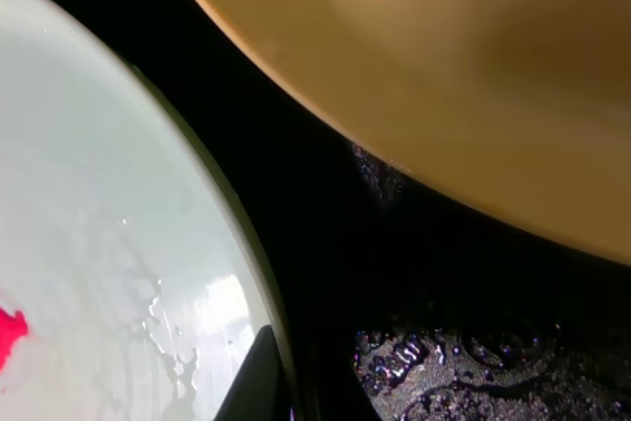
### How far is it from the fingertips to the yellow plate at pixel (x=573, y=102)? Report lengths in centimetres.
6.7 cm

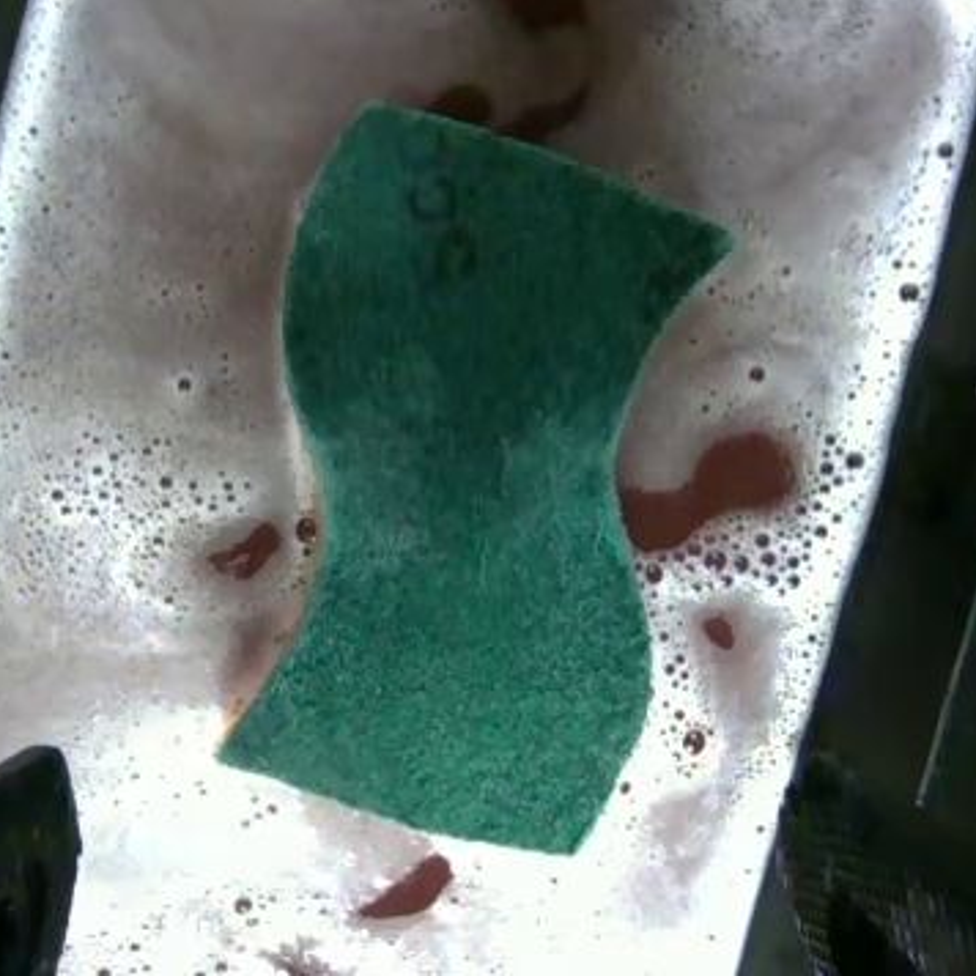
### How far is it from the fingertips to the green sponge at pixel (x=494, y=275)? Report lengths in centimetres.
8.2 cm

